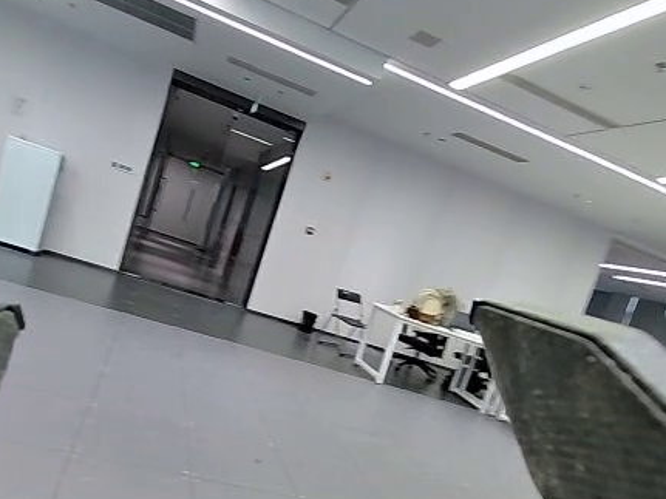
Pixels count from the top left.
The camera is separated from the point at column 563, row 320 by 3 in.
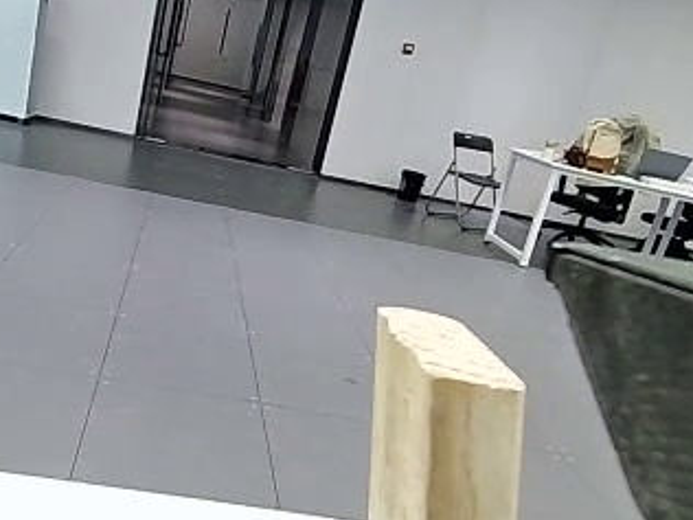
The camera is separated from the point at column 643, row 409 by 3 in.
